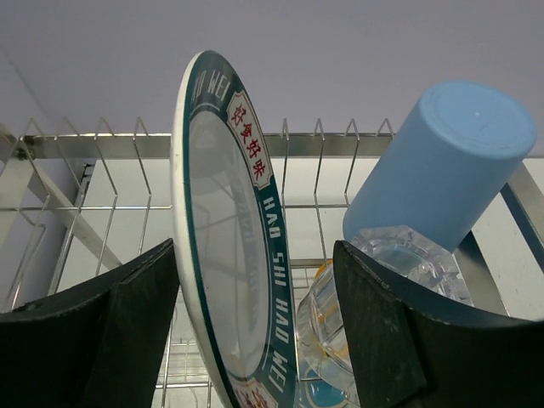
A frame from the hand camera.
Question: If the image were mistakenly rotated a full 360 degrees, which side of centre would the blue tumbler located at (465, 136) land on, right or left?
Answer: right

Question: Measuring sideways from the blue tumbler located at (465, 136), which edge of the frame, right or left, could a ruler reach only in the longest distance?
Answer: left

